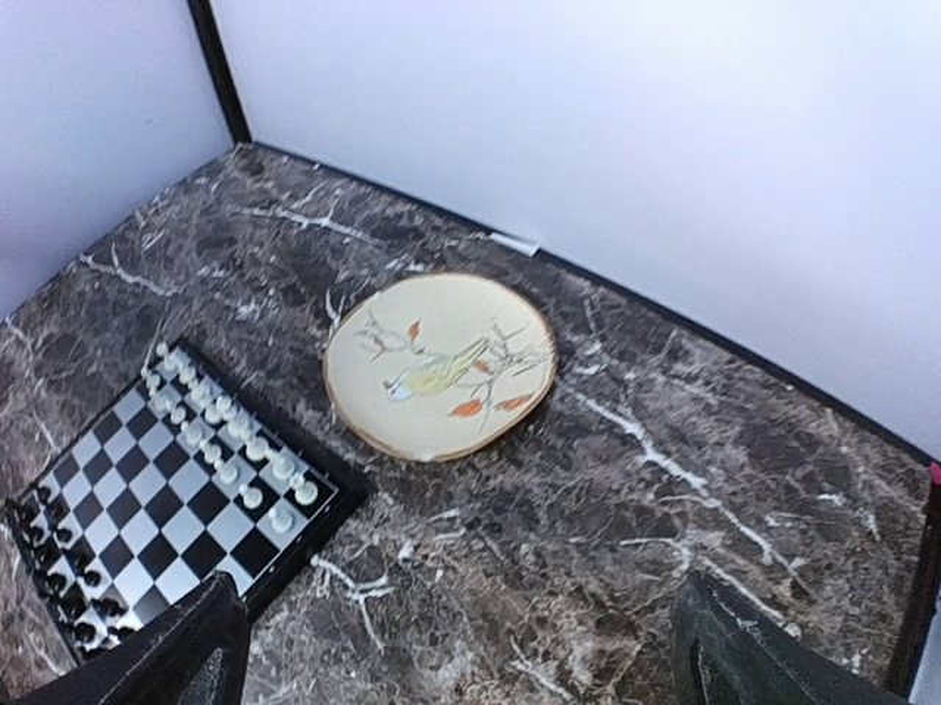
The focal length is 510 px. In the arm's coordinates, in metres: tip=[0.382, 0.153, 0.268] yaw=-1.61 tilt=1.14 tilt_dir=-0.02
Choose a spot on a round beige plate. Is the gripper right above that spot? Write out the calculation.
Round beige plate: at (443, 359)
Spot straight below the gripper: (479, 675)
Error right in the image ~ -0.026 m
Error up in the image ~ 0.263 m
Image right, in the arm's axes = (cos(yaw), sin(yaw)) = (cos(-1.61), sin(-1.61)) = (-0.039, -0.999)
Image up, in the arm's axes = (-sin(yaw), cos(yaw)) = (0.999, -0.039)
Move = error right * image right + error up * image up = -0.026 * (-0.039, -0.999) + 0.263 * (0.999, -0.039) = (0.264, 0.016) m
Goal = tip + move = (0.382, 0.153) + (0.264, 0.016) = (0.646, 0.169) m
Distance to move = sqrt(0.264**2 + 0.016**2) = 0.264 m
Lined up (within 0.02 m)? 0.264 >= 0.02, so no
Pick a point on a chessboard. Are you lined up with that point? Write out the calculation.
Chessboard: at (178, 488)
Spot straight below the gripper: (479, 675)
Error right in the image ~ -0.250 m
Error up in the image ~ 0.131 m
Image right, in the arm's axes = (cos(yaw), sin(yaw)) = (cos(-1.61), sin(-1.61)) = (-0.039, -0.999)
Image up, in the arm's axes = (-sin(yaw), cos(yaw)) = (0.999, -0.039)
Move = error right * image right + error up * image up = -0.250 * (-0.039, -0.999) + 0.131 * (0.999, -0.039) = (0.141, 0.245) m
Goal = tip + move = (0.382, 0.153) + (0.141, 0.245) = (0.523, 0.398) m
Distance to move = sqrt(0.141**2 + 0.245**2) = 0.283 m
Lined up (within 0.02 m)? 0.283 >= 0.02, so no
